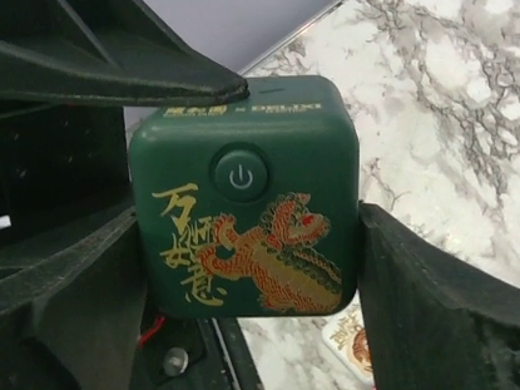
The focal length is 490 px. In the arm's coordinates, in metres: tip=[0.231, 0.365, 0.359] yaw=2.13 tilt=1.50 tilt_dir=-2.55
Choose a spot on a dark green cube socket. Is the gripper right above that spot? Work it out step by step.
Dark green cube socket: pixel (247, 184)
Spot straight below the gripper: (255, 215)
Error right in the picture ≈ 0.013 m
Error up in the picture ≈ -0.008 m (measured in the arm's xy plane; from this camera angle, the point appears above the landing spot)
Picture right, in the arm's axes = (cos(yaw), sin(yaw)) = (cos(2.13), sin(2.13)) = (-0.531, 0.848)
Picture up, in the arm's axes = (-sin(yaw), cos(yaw)) = (-0.848, -0.531)
Move = error right × picture right + error up × picture up = 0.013 × (-0.531, 0.848) + (-0.008) × (-0.848, -0.531) = (0.000, 0.015) m
Target = tip + move = (0.231, 0.365) + (0.000, 0.015) = (0.231, 0.380) m
Distance to move = √(0.000² + 0.015²) = 0.015 m
Lined up (within 0.02 m)? 0.015 < 0.02, so yes
